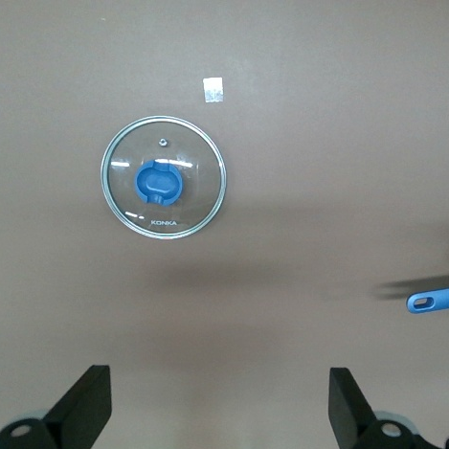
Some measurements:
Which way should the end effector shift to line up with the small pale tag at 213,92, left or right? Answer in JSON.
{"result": "left"}
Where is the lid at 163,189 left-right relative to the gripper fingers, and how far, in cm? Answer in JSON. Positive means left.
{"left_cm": 9.5}
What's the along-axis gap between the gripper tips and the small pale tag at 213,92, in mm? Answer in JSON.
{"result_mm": 353}
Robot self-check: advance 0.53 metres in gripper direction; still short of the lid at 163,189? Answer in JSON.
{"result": false}
